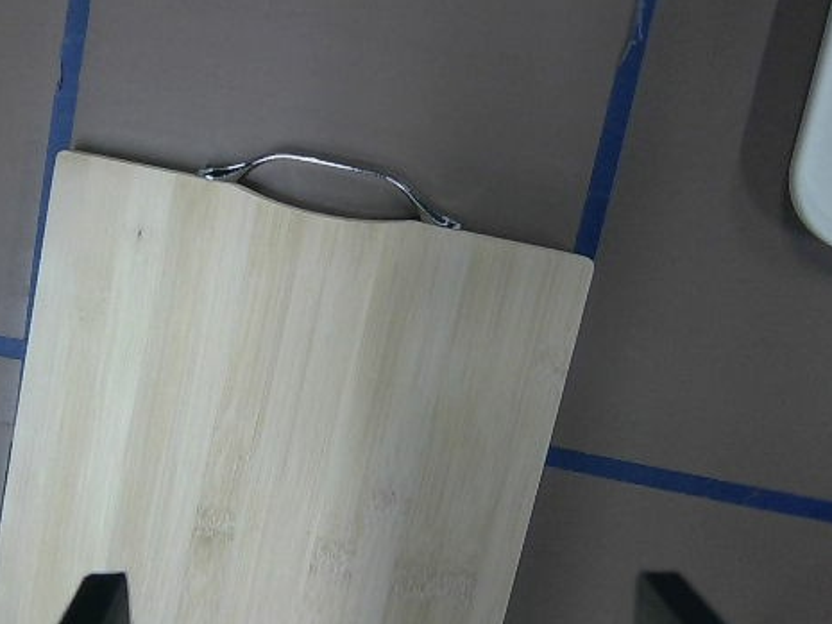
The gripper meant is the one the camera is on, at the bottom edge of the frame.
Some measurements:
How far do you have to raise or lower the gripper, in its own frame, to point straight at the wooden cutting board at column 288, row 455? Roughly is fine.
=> Down by 4 cm
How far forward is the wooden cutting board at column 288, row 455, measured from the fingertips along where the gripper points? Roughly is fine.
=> ~22 cm
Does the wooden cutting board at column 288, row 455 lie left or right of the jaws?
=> Left
